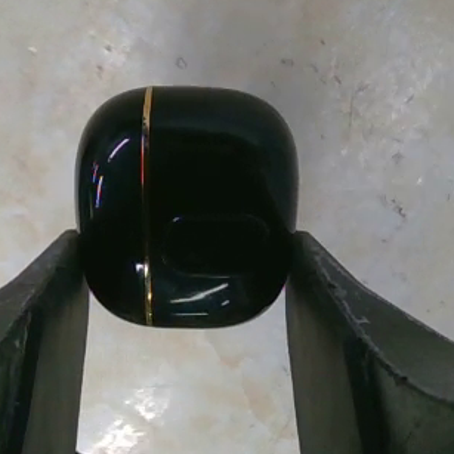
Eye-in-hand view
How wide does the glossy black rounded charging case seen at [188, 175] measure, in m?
approx. 0.043 m

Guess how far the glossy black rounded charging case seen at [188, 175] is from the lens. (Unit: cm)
approx. 11.9 cm

